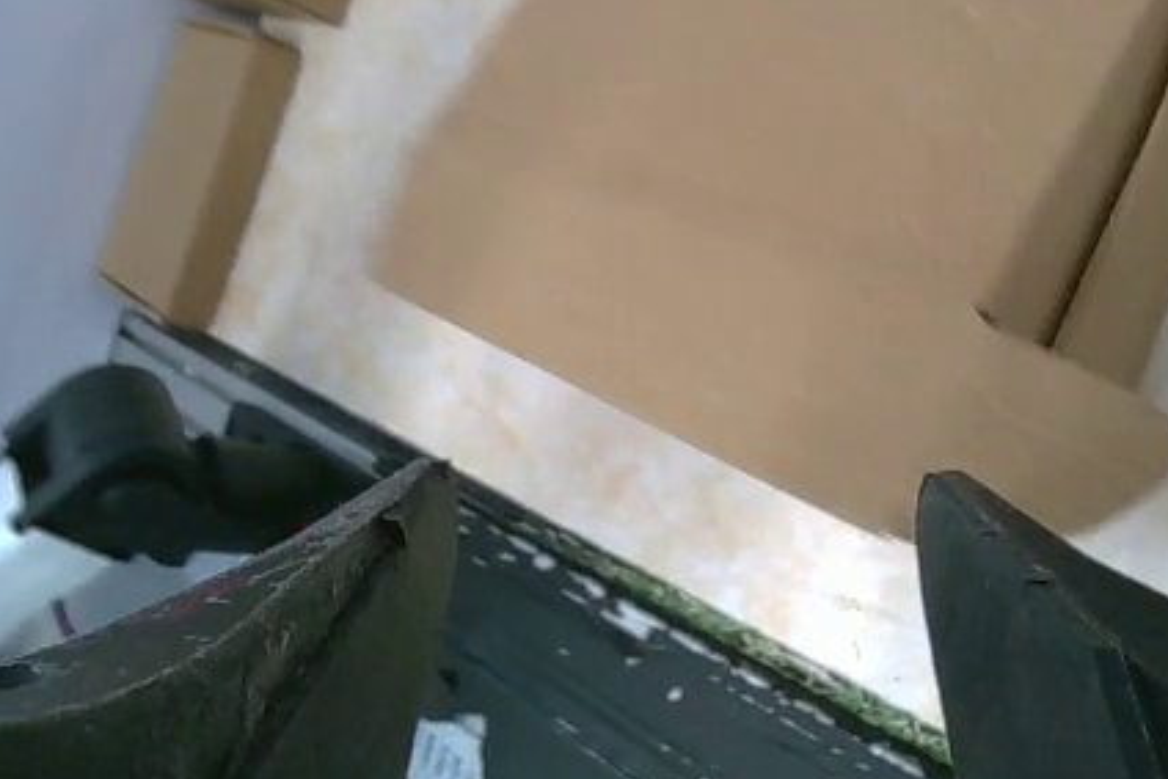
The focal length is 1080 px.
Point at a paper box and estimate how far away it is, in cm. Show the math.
Position in the image: (196, 174)
Endpoints: (149, 309), (246, 28)
Apparent span = √((246 - 149)² + (309 - 28)²) = 297 px
Real span ≈ 19.9 cm
Distance from the camera = focal length · real span / apparent span = 1080 · 19.9 / 297 = 72.4 cm
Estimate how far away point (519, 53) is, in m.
0.413
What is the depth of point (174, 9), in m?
0.798
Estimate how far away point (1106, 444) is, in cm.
24.2
